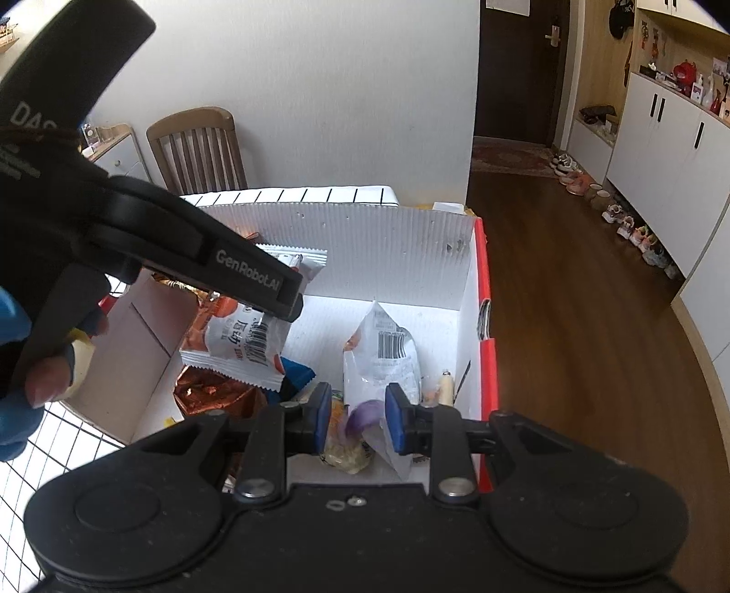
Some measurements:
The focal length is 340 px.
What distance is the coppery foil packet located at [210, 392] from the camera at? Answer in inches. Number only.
6.7

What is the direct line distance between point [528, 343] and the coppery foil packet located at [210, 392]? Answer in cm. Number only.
111.7

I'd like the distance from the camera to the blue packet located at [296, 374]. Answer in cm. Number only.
23.9

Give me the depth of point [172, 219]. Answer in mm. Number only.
81

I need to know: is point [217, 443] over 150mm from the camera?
no

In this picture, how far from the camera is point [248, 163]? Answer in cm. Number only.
104.6

